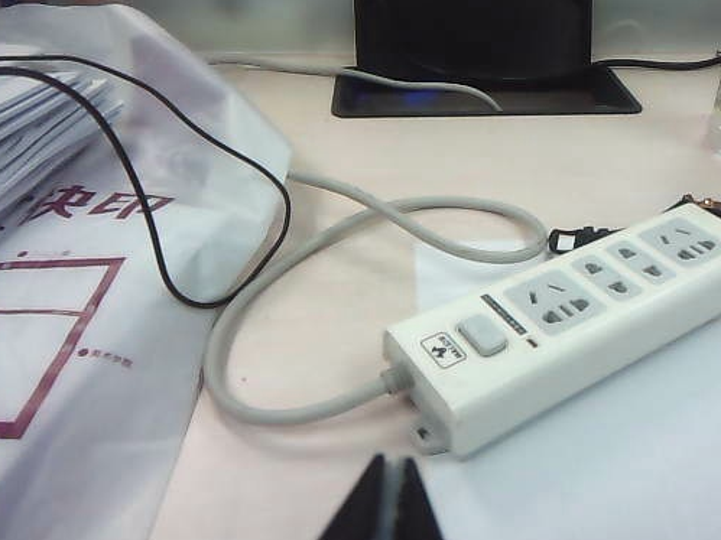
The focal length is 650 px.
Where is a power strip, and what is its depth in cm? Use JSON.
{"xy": [494, 355], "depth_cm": 26.6}
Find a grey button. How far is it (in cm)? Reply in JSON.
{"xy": [478, 329], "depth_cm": 27.5}
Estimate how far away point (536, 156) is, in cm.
48.8
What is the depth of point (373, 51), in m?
0.618
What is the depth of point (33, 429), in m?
0.238
